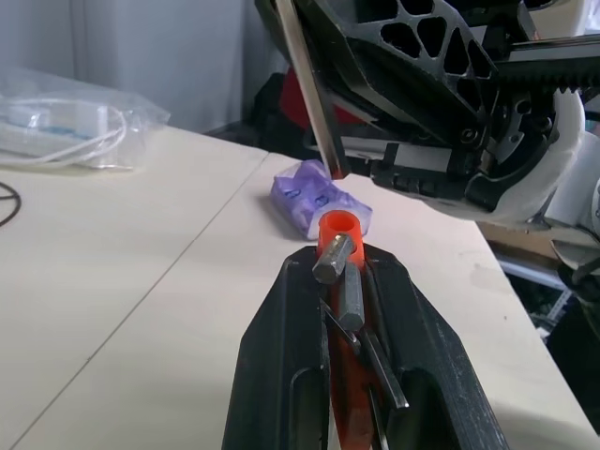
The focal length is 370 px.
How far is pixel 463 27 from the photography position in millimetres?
83

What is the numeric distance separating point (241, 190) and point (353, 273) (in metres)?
0.48

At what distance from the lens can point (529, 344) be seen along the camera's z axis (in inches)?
14.75

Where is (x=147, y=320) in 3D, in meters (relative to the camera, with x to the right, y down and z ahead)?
(-0.120, 0.073, 0.296)

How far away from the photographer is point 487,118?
101 mm

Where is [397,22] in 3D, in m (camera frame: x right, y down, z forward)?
(0.020, -0.041, 0.073)

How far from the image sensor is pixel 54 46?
0.84 m

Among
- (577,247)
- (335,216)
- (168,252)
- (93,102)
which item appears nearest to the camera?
(335,216)

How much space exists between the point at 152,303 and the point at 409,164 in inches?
10.46

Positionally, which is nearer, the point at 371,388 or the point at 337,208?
the point at 371,388

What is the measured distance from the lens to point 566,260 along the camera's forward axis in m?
0.21

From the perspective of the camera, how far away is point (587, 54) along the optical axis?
88 millimetres

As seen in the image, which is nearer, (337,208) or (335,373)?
(335,373)

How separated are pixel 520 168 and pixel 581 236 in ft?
0.36

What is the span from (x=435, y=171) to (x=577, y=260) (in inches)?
6.20

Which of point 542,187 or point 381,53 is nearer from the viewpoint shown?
point 381,53

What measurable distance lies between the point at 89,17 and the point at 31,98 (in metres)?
0.54

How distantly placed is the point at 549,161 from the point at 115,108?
1.804 ft

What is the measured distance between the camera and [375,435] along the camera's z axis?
65 millimetres

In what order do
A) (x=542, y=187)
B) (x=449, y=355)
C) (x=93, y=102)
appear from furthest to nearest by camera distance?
(x=93, y=102)
(x=542, y=187)
(x=449, y=355)

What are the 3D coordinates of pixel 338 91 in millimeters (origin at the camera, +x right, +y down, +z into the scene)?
(9, -31, 83)

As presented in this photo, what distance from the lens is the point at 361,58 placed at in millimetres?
73

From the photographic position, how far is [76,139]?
0.49 meters
